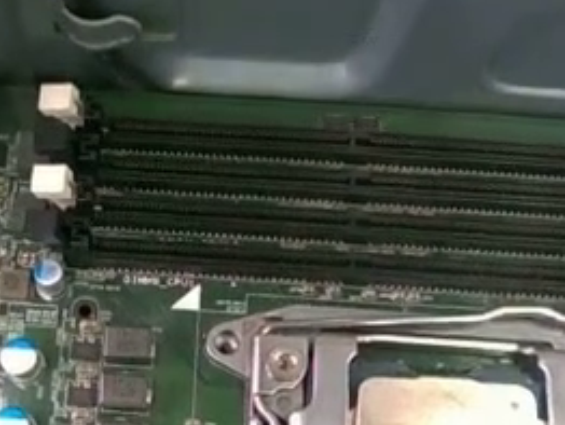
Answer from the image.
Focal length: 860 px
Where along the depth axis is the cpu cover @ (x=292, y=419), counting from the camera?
About 7.1 inches
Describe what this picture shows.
A close view of a green computer circuit board with a row of long black memory slots above a processor in a metal socket frame, with small electronic parts along the left side.
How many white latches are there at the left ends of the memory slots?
There are two white latches.
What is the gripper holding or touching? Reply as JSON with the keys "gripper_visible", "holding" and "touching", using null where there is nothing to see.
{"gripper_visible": false, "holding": null, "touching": null}
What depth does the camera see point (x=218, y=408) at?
About 7.2 inches
